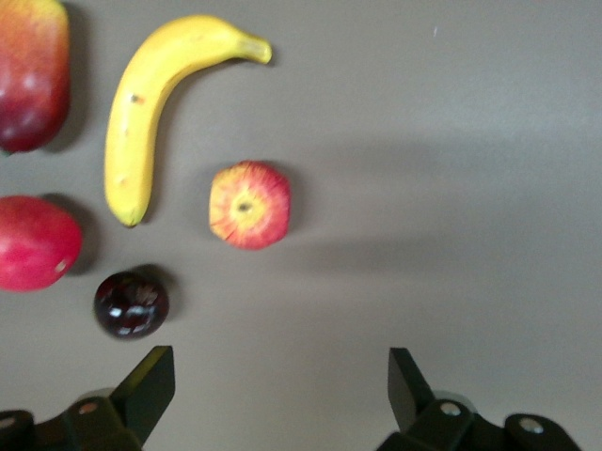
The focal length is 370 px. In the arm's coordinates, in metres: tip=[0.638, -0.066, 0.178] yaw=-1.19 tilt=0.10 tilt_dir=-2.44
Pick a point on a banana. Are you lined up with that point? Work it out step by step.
Banana: at (151, 112)
Spot straight below the gripper: (287, 259)
Offset right in the image ~ -0.103 m
Offset up in the image ~ 0.132 m
Image right, in the arm's axes = (cos(yaw), sin(yaw)) = (cos(-1.19), sin(-1.19)) = (0.372, -0.928)
Image up, in the arm's axes = (-sin(yaw), cos(yaw)) = (0.928, 0.372)
Move = offset right * image right + offset up * image up = -0.103 * (0.372, -0.928) + 0.132 * (0.928, 0.372) = (0.084, 0.145) m
Goal = tip + move = (0.638, -0.066) + (0.084, 0.145) = (0.722, 0.079) m
Length of the move = sqrt(0.084**2 + 0.145**2) = 0.168 m
Lined up (within 0.02 m)? 0.168 >= 0.02, so no
